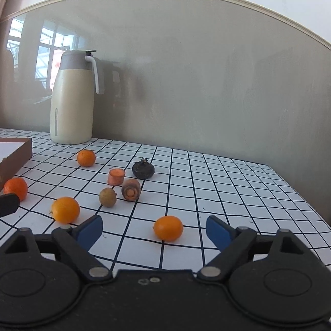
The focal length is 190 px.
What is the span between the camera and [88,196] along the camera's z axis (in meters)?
0.276

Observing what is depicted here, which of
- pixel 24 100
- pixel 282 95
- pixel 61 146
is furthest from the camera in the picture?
pixel 24 100

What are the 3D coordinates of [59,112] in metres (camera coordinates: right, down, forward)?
(-0.289, -0.148, 0.451)

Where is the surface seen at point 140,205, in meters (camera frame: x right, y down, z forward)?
(-0.037, 0.060, 0.278)

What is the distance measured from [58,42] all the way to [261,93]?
738 millimetres

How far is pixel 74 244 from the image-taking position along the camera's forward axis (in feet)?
0.226

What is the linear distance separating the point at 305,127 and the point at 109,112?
70.9cm

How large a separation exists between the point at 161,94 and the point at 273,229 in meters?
0.484

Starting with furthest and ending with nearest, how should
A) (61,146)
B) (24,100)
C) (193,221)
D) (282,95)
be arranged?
(24,100) → (282,95) → (61,146) → (193,221)

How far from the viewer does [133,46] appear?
0.516m

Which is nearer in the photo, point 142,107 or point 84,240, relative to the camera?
point 84,240

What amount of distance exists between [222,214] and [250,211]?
0.193 ft

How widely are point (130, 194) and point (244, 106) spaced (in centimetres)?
48.1

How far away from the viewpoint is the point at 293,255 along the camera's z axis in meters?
0.058

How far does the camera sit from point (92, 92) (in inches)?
19.36

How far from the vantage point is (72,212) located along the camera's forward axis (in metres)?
0.202

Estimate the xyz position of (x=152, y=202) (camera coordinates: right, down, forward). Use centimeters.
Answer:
(-2.0, 5.7, 29.3)

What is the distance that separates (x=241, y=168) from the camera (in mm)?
513

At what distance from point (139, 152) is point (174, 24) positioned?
0.429 metres

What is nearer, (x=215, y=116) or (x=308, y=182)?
(x=215, y=116)

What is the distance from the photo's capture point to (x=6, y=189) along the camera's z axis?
201 mm

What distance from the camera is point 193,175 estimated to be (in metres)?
0.417

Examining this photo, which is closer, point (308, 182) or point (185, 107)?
point (185, 107)
